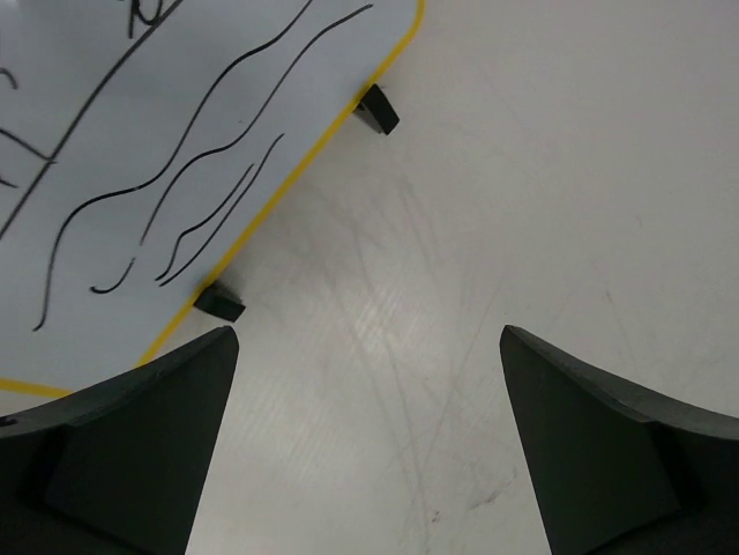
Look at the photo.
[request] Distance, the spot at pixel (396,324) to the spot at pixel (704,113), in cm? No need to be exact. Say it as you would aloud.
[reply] twenty-nine centimetres
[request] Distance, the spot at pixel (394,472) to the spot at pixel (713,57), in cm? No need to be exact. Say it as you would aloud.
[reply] thirty-nine centimetres
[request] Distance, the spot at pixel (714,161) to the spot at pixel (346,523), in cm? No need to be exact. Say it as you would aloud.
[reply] forty centimetres
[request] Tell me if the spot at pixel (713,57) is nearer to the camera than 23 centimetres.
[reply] no
